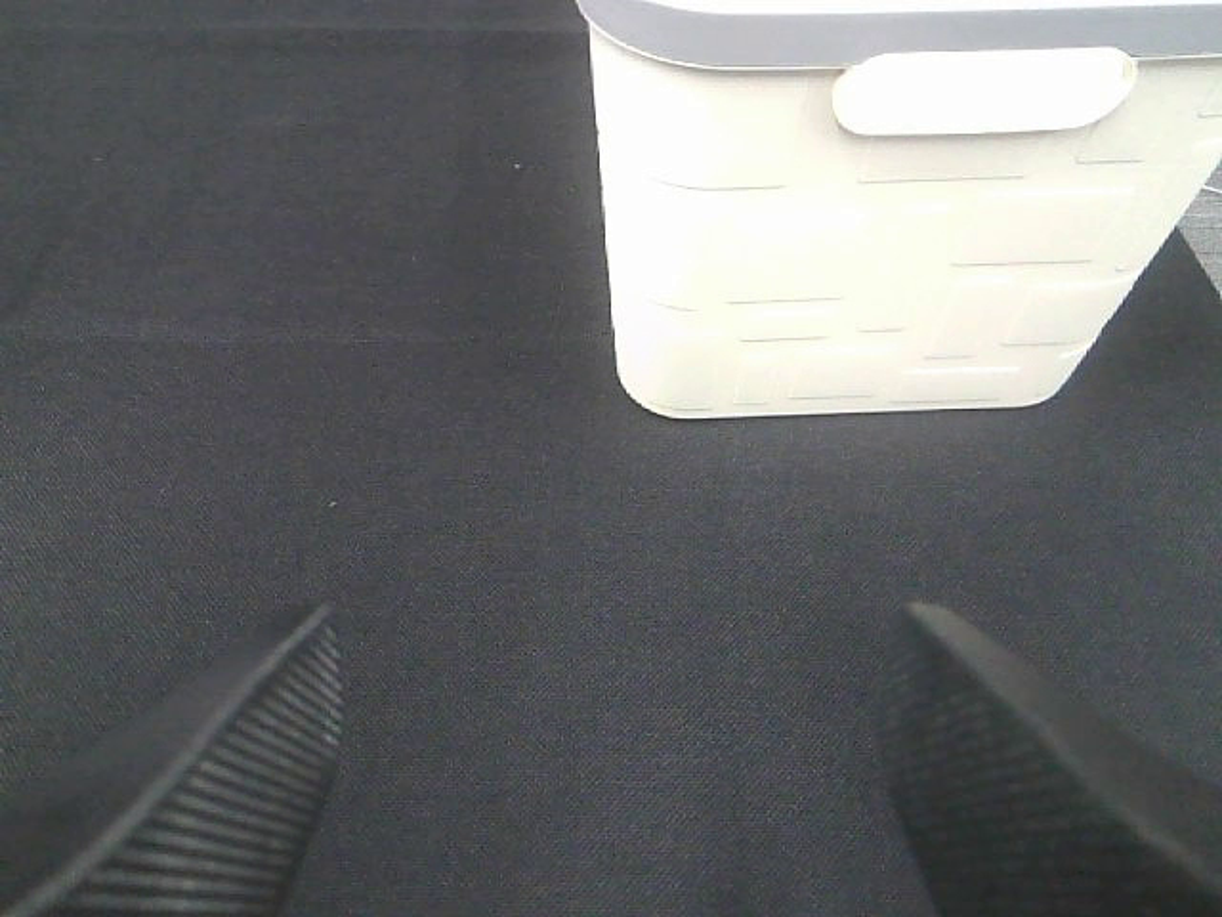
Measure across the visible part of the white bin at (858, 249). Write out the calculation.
Actual size ≈ 19.7 cm
Opposite edges: (604, 209), (1186, 209)
Size in the image = 1186 - 604 = 582 px
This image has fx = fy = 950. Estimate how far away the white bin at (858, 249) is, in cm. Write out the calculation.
Depth = focal length * actual size / size in the image = 950 * 19.7 / 582 = 32.2 cm
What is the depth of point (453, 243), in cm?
49.6
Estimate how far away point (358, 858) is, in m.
0.31
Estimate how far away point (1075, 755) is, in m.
0.08
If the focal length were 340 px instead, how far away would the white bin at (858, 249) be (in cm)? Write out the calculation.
Depth = focal length * actual size / size in the image = 340 * 19.7 / 582 = 11.5 cm
